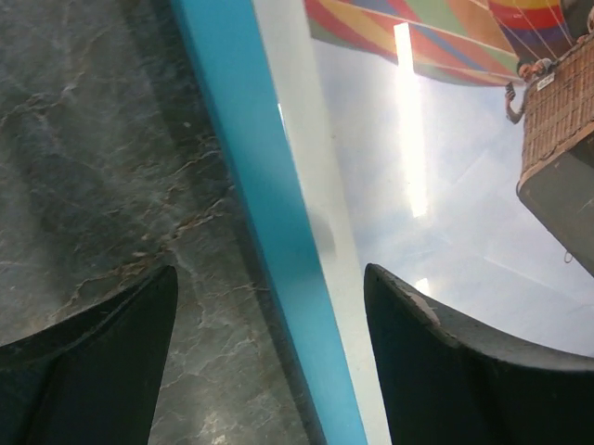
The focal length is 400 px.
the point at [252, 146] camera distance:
0.133 meters
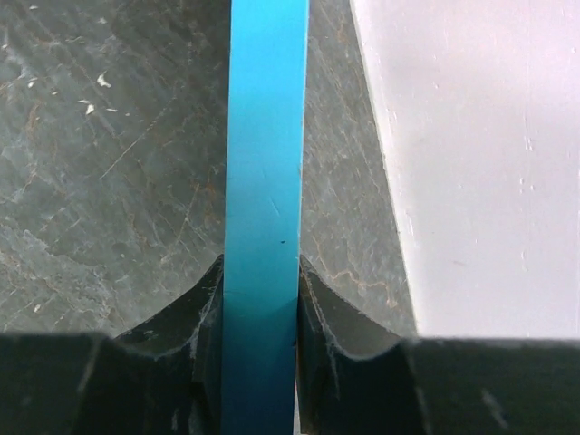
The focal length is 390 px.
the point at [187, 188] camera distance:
0.365 meters
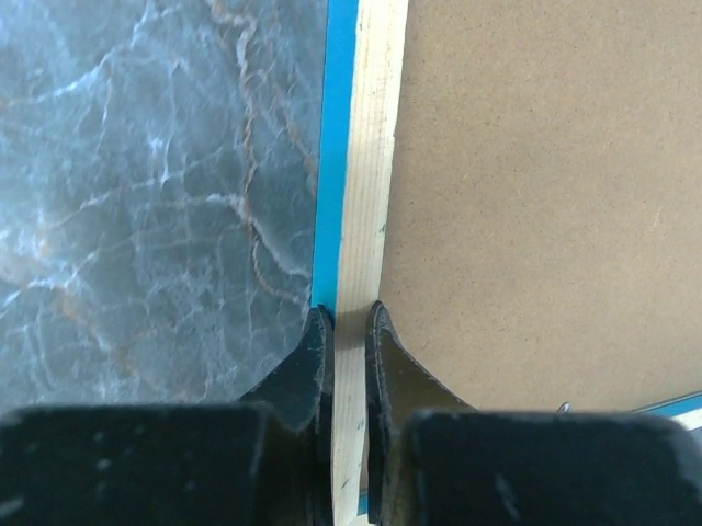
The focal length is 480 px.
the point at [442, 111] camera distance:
0.150 meters
